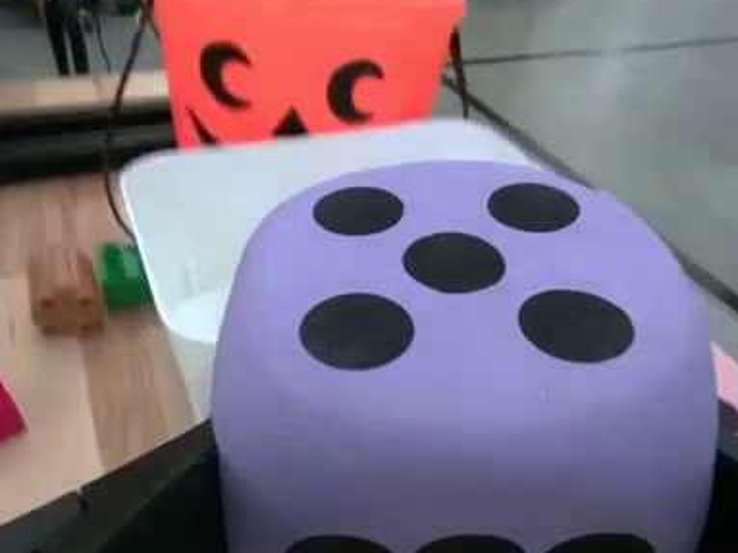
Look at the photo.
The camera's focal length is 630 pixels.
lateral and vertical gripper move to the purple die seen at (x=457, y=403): 0cm to the left, then 2cm up
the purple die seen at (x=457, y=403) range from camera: 8cm
